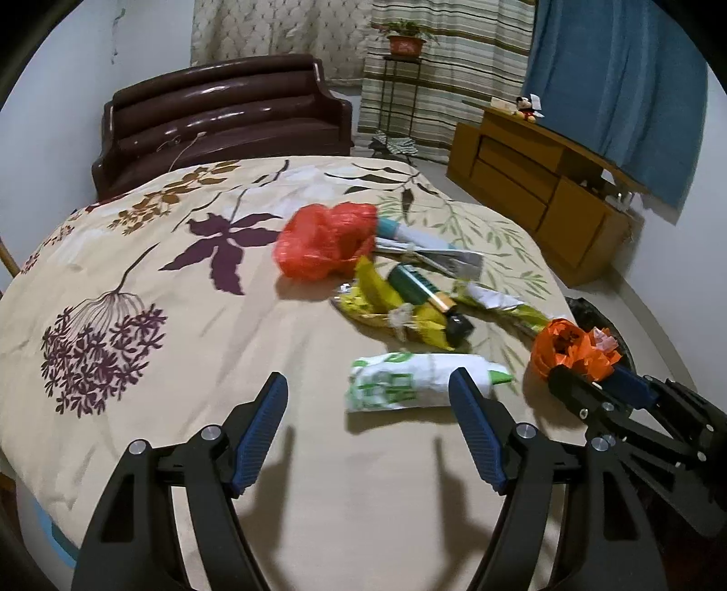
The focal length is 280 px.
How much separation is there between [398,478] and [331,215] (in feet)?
0.558

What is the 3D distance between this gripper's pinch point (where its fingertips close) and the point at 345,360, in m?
0.036

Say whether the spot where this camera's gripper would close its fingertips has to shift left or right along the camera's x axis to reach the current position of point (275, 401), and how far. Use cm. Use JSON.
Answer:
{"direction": "left", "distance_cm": 3.5}

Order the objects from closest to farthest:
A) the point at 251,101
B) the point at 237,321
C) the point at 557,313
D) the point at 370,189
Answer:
the point at 237,321
the point at 557,313
the point at 370,189
the point at 251,101

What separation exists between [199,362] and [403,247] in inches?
7.01

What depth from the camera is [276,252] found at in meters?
0.185

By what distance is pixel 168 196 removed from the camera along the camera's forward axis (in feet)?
0.981

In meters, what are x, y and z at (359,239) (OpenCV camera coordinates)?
(-0.006, -0.049, 0.202)

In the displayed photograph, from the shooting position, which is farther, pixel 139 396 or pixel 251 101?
pixel 251 101

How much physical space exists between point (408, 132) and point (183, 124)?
1827mm

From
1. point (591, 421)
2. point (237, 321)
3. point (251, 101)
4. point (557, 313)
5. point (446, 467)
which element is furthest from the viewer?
point (251, 101)

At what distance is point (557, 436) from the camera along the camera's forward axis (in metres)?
0.132

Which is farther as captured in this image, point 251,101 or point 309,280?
point 251,101

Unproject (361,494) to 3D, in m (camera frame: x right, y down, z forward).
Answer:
(-0.003, 0.090, 0.111)

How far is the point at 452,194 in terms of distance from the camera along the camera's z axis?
178.1 cm

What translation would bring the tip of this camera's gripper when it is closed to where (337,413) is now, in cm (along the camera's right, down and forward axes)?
(-1.6, 2.3, 0.9)

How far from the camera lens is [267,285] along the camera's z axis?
19.8 cm

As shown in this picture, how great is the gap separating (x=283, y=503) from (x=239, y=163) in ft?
1.718

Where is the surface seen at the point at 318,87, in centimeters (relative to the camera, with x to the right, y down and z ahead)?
(-40.8, -182.2, 177.6)

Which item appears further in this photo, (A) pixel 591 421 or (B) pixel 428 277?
(B) pixel 428 277

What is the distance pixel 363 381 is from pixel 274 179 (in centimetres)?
34.3

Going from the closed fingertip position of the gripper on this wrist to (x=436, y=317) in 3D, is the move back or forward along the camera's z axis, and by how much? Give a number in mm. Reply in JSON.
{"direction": "forward", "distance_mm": 36}

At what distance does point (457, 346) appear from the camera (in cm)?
17.2

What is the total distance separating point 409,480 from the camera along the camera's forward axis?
11.8 cm

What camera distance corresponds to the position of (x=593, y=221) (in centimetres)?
95.2

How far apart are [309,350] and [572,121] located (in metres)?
2.146

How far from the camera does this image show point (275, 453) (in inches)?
4.73
